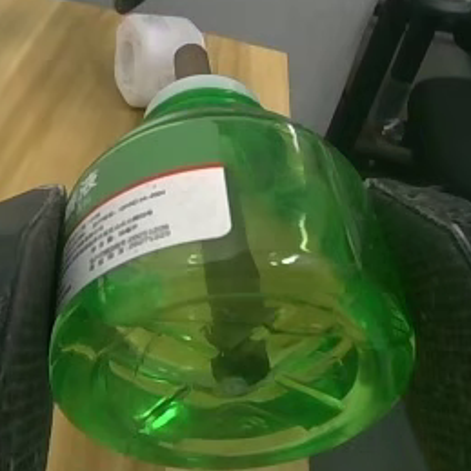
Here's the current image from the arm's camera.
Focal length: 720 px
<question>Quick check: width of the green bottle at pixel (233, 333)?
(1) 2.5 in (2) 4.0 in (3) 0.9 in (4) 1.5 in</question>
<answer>(4) 1.5 in</answer>
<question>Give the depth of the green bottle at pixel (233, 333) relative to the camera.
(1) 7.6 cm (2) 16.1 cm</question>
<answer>(1) 7.6 cm</answer>
